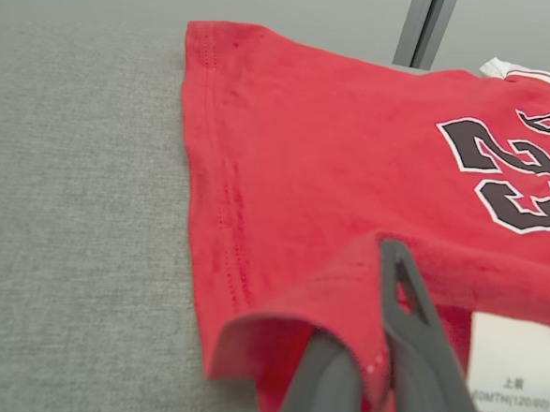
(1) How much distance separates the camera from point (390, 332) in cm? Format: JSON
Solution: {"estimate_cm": 7.5}
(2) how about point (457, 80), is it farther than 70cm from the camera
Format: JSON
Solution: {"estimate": false}
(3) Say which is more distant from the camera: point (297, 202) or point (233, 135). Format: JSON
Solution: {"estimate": "point (233, 135)"}
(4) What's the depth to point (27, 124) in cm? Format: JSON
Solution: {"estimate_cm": 22.8}
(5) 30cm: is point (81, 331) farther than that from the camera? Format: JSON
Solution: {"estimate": false}
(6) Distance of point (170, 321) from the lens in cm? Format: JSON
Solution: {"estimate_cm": 15.6}
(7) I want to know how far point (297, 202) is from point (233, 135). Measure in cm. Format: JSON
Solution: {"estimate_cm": 5.5}
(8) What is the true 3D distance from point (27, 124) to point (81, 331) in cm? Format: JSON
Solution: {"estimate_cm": 11.6}
